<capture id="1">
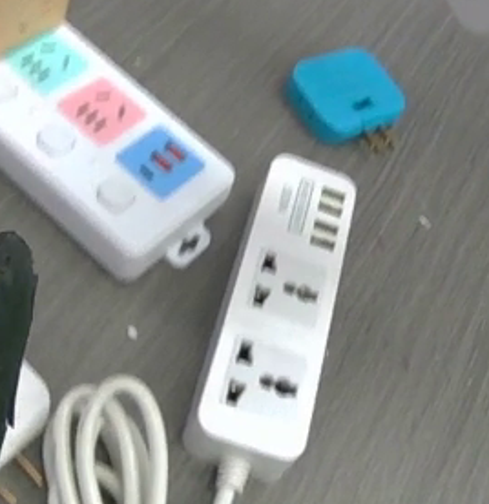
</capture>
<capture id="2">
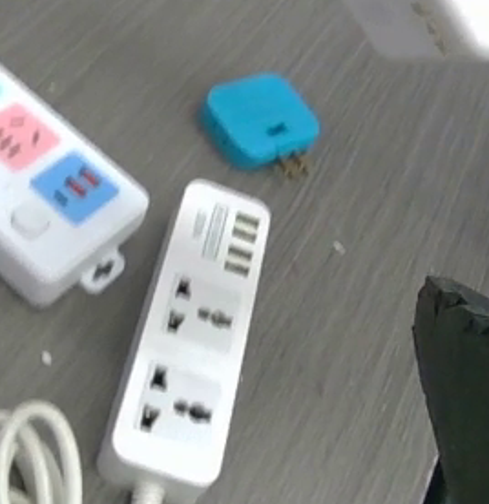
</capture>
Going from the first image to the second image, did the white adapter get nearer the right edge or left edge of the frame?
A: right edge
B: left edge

B

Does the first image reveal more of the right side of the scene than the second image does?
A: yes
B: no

B

